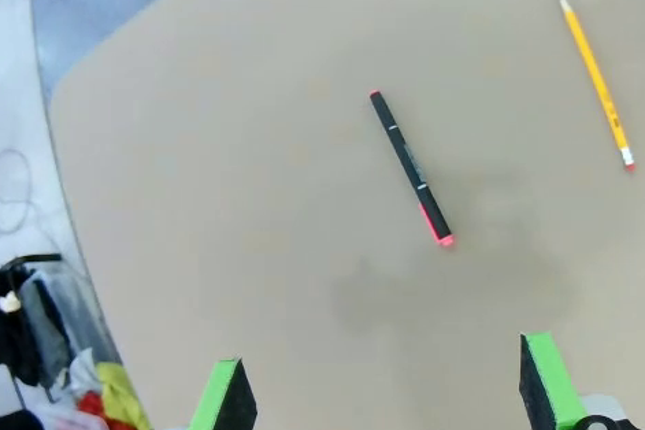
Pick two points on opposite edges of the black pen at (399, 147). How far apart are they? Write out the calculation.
Actual size ≈ 13.5 cm
Edges: (372, 92), (448, 245)
Size in pixels = √((448 - 372)² + (245 - 92)²) = 171 px
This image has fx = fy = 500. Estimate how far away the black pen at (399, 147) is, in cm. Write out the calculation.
Depth = focal length · actual size / size in pixels = 500 · 13.5 / 171 = 39.5 cm
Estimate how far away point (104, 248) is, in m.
0.453
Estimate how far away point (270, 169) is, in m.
0.416
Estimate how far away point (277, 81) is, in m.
0.416
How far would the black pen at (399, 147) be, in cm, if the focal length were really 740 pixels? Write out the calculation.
Depth = focal length · actual size / size in pixels = 740 · 13.5 / 171 = 58.4 cm
